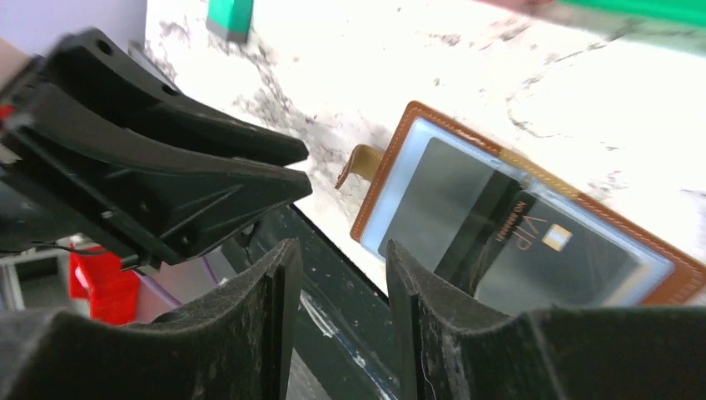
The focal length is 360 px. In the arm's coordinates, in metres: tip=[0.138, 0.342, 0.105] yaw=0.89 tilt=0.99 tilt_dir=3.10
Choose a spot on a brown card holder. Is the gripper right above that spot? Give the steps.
Brown card holder: pixel (684, 282)
Spot straight below the gripper: (443, 219)
Error right in the picture ≈ 0.106 m
Error up in the picture ≈ -0.015 m
Picture right, in the arm's axes = (cos(yaw), sin(yaw)) = (cos(0.89), sin(0.89)) = (0.629, 0.777)
Picture up, in the arm's axes = (-sin(yaw), cos(yaw)) = (-0.777, 0.629)
Move = error right * picture right + error up * picture up = 0.106 * (0.629, 0.777) + (-0.015) * (-0.777, 0.629) = (0.078, 0.073) m
Target = tip + move = (0.138, 0.342) + (0.078, 0.073) = (0.216, 0.415) m
Distance to move = sqrt(0.078^2 + 0.073^2) = 0.107 m
Lined up (within 0.02 m)? 0.107 >= 0.02, so no
